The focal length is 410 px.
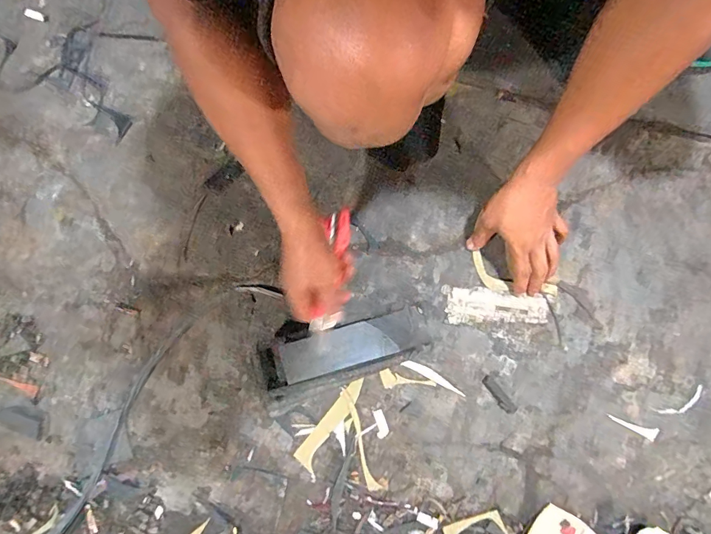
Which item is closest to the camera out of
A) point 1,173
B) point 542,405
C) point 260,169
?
point 260,169

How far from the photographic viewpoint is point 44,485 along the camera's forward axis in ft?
1.904

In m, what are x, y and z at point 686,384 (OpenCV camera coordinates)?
(0.456, 0.162, 0.567)

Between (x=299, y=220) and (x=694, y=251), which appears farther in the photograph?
(x=694, y=251)

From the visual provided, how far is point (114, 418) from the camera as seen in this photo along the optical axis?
597 mm

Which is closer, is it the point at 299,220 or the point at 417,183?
the point at 299,220

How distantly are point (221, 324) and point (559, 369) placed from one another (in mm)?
488

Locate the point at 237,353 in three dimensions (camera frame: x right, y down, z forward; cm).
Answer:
(-17.3, 12.6, 60.4)

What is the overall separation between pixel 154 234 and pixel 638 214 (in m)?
0.712

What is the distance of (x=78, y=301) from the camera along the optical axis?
0.627 meters

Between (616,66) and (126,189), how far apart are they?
0.636 meters

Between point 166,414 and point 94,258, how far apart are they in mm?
257

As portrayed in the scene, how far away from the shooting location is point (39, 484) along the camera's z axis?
58.1cm

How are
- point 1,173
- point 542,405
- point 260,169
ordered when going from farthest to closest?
point 1,173 > point 542,405 > point 260,169

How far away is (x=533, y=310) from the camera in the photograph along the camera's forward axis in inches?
23.04

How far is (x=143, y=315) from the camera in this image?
61.0 cm

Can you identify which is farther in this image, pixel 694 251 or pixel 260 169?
pixel 694 251

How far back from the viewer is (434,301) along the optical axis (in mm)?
593

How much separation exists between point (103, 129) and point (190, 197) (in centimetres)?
17.2

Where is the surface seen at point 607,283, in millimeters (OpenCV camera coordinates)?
(357, 23, 586)

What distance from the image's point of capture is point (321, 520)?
22.51 inches

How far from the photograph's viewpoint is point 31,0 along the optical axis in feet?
2.116

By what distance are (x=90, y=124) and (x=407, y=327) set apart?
1.873 ft
